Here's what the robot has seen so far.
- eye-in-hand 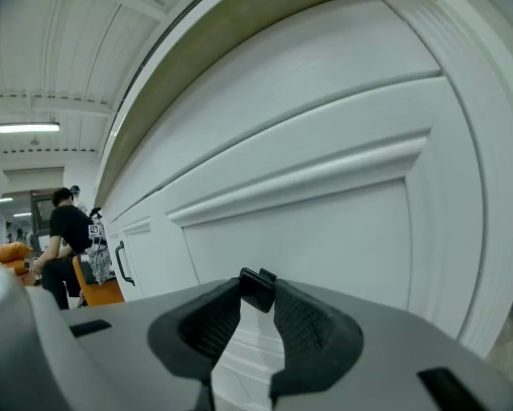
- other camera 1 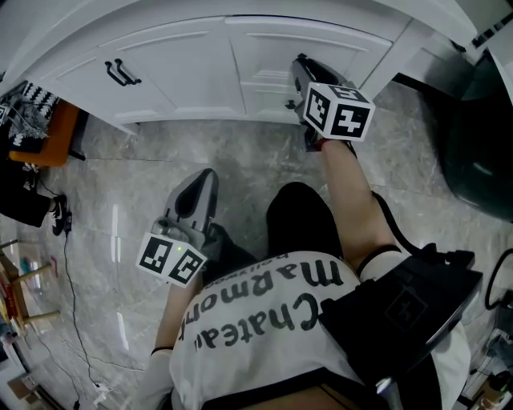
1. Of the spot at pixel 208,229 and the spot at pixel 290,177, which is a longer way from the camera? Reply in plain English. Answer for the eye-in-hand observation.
The spot at pixel 208,229 is further away.
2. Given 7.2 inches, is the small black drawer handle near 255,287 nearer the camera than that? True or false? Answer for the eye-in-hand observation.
True.
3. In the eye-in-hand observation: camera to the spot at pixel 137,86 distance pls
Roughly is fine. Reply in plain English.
That's 5 inches.
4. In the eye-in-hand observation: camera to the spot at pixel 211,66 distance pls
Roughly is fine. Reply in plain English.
Roughly 4 inches.
